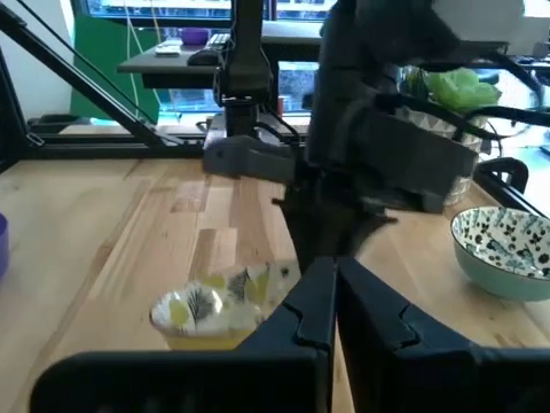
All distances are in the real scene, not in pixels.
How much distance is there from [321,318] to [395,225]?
417 mm

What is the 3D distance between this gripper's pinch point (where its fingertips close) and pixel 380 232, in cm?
35.6

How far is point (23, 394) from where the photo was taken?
269 mm

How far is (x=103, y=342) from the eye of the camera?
308mm

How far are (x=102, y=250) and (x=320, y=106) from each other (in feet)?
1.004

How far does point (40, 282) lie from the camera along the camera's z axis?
1.219 ft

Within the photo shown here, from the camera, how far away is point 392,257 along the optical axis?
0.402 meters

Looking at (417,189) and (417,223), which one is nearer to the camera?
(417,189)

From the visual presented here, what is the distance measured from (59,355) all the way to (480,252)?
400 mm

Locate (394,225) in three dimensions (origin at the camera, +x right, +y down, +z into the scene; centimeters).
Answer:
(15.2, 2.4, 45.8)

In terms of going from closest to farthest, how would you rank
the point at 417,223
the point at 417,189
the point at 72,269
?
the point at 417,189 → the point at 72,269 → the point at 417,223

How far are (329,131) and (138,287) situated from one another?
0.812 feet

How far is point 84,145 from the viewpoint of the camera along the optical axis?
0.661 meters

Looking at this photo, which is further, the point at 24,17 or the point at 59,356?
the point at 24,17

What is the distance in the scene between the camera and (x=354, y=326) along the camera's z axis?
0.255ft

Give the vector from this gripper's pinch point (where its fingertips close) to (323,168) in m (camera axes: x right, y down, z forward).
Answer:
(0.013, -0.043, 0.125)

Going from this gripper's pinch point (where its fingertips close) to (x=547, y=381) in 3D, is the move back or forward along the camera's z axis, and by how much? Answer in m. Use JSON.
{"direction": "back", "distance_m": 0.075}

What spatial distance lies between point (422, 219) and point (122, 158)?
49.8cm

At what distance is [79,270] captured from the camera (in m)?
0.389

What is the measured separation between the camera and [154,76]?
108.0 centimetres

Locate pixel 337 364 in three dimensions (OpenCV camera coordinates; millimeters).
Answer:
(49, 124, 288)

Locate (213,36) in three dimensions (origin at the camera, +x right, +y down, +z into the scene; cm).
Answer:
(-23.6, -66.3, 146.3)

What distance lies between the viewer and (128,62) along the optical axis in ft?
3.627

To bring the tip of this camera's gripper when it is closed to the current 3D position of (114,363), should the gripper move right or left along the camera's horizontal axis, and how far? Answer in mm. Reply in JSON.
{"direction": "left", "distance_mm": 34}

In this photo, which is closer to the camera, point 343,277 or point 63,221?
point 343,277

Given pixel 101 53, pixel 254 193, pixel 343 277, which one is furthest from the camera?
pixel 101 53

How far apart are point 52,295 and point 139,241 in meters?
0.102
